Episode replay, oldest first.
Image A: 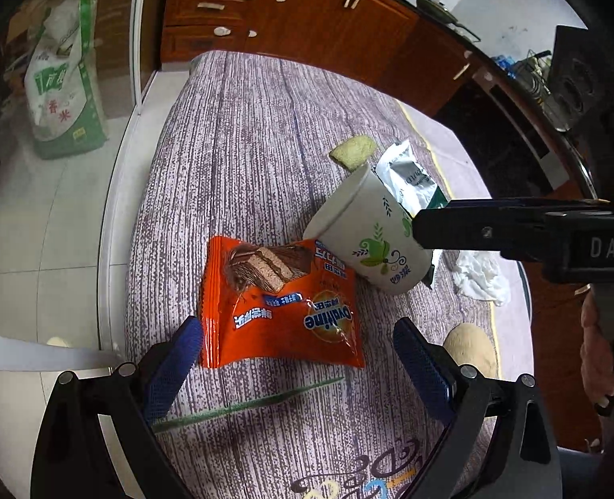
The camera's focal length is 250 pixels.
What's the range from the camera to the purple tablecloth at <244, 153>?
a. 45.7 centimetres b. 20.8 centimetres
b

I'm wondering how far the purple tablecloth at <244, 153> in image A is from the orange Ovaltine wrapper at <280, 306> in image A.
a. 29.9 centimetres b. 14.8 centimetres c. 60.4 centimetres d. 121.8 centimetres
b

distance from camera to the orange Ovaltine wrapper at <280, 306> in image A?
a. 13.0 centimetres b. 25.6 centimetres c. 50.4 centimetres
a

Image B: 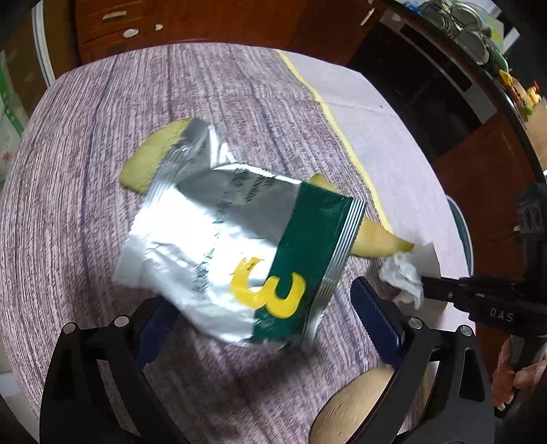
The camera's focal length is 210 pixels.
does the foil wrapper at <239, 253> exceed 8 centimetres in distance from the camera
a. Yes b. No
a

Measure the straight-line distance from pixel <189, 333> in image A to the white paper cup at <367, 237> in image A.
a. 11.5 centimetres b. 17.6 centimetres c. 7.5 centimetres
a

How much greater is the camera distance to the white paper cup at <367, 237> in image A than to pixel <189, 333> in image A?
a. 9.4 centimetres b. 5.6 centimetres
b

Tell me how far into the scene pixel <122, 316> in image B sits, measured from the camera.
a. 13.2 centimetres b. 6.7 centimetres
b

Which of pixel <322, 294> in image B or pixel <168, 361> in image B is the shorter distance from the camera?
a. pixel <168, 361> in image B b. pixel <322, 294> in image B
a

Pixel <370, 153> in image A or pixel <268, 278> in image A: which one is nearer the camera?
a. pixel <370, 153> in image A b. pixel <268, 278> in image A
b

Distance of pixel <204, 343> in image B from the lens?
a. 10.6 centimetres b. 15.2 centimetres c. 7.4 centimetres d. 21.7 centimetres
a

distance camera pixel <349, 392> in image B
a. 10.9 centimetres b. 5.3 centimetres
a

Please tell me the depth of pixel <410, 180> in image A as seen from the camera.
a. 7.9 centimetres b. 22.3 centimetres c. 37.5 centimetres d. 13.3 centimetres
b

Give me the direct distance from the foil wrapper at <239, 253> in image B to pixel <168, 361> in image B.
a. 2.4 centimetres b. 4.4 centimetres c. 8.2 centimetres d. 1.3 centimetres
c

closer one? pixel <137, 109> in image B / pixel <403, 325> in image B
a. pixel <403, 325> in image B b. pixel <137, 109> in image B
a

